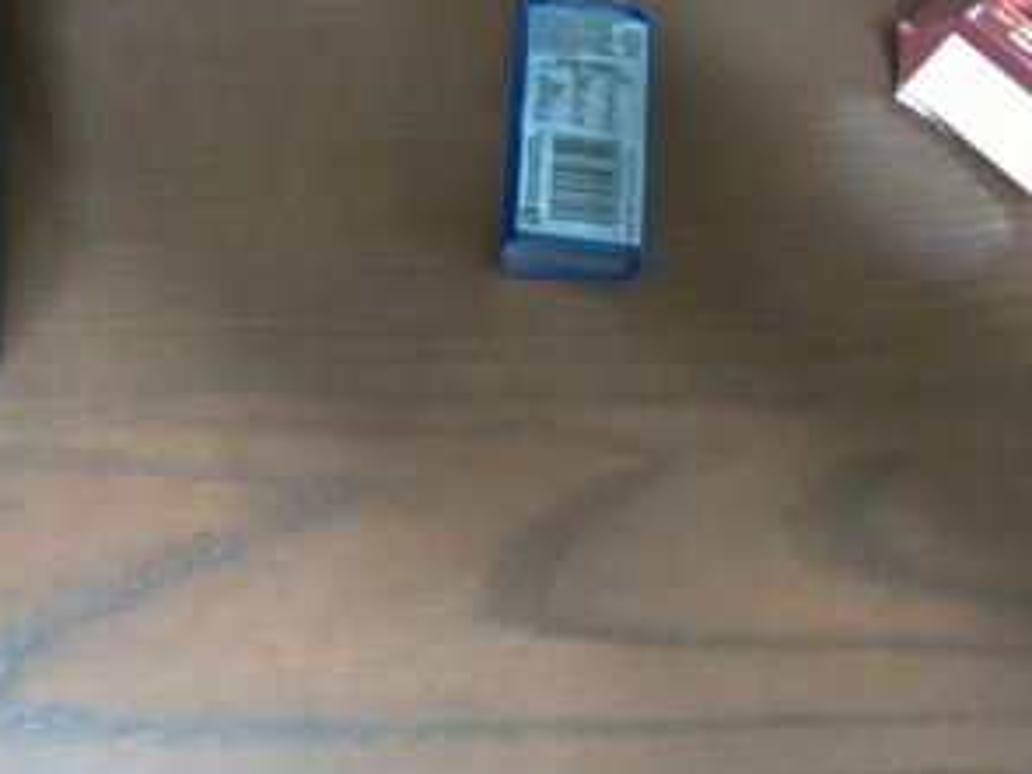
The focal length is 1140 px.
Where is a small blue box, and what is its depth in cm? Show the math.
Position in the image: (578, 194)
Edge pixels: (513, 131), (649, 141)
Apparent size = √((649 − 513)² + (141 − 131)²) = 136 px
True size ≈ 3.8 cm
Distance = focal length × true size ÷ apparent size = 1140 × 3.8 ÷ 136 = 31.9 cm
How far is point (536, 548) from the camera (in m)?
0.309
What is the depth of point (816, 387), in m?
0.332
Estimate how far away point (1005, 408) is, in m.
0.341
